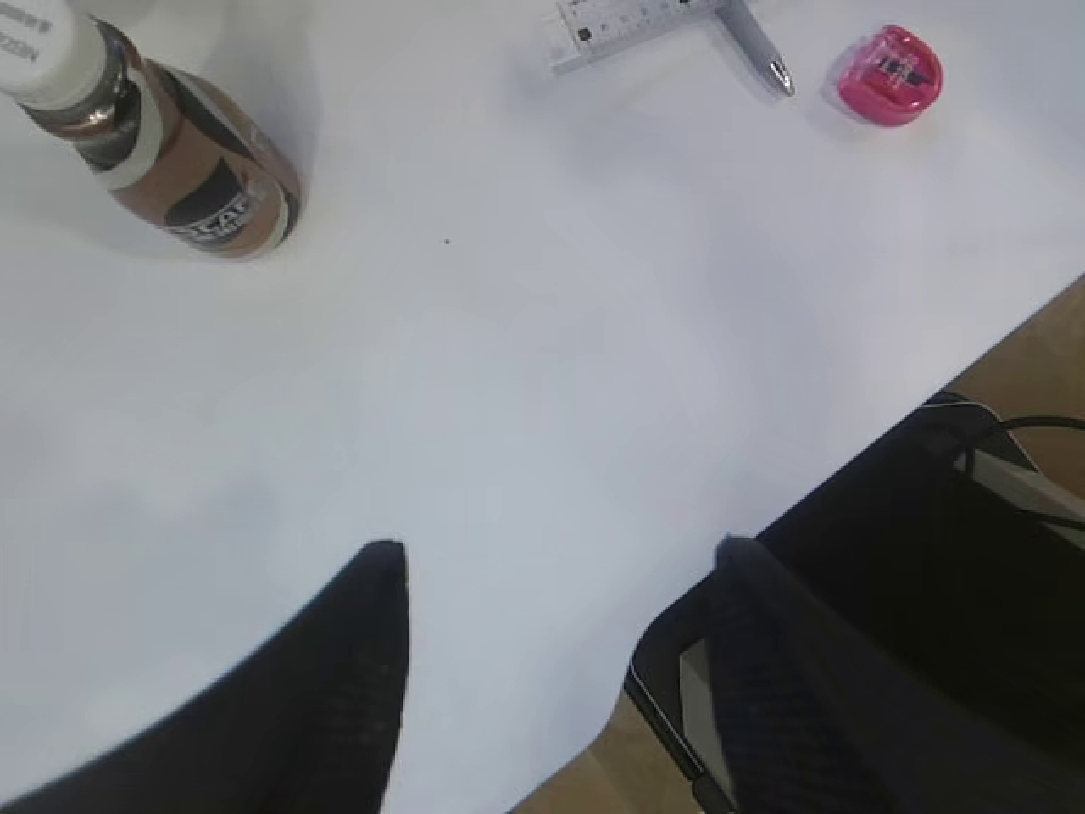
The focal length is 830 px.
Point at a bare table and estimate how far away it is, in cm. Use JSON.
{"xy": [558, 392], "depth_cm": 38.4}
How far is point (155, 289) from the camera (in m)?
0.39
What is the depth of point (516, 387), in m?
0.38
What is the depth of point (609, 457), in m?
0.38
